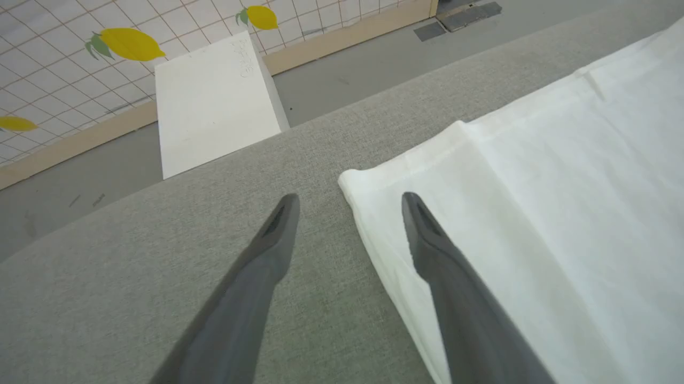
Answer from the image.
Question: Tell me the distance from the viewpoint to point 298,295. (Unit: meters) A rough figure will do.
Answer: approximately 0.14 meters

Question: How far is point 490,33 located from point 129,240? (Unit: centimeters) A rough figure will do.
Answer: approximately 81 centimeters

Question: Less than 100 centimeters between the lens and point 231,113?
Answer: yes

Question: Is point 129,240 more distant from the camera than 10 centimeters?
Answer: yes

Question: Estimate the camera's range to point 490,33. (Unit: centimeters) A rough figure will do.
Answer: approximately 64 centimeters

